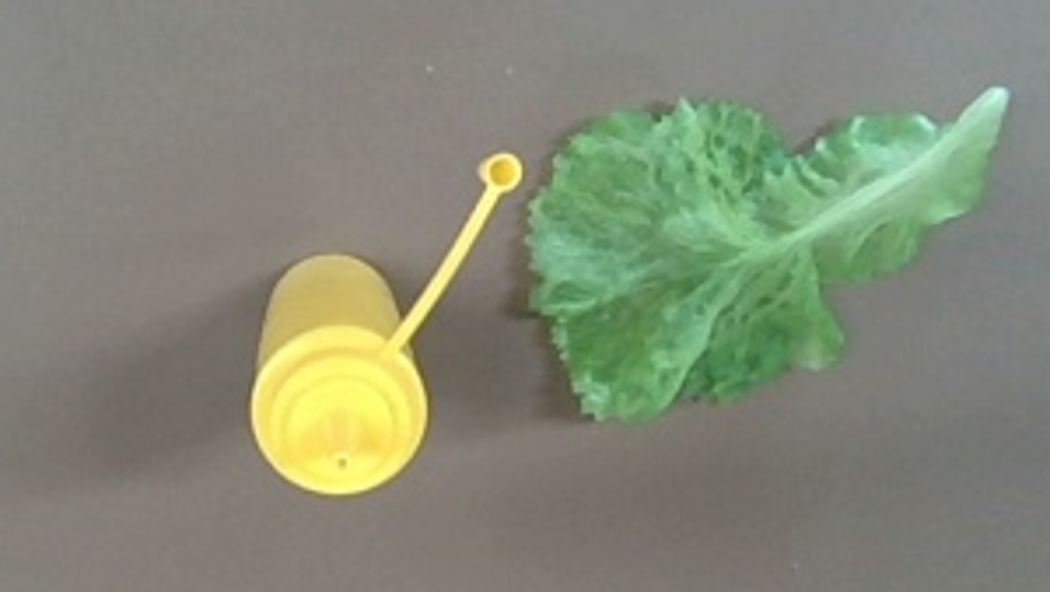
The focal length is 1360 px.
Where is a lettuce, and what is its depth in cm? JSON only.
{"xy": [687, 243], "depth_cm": 47.9}
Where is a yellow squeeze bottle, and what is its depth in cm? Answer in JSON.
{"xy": [337, 401], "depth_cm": 35.8}
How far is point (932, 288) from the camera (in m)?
0.509
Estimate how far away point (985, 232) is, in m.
0.504
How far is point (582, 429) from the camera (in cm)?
51.9
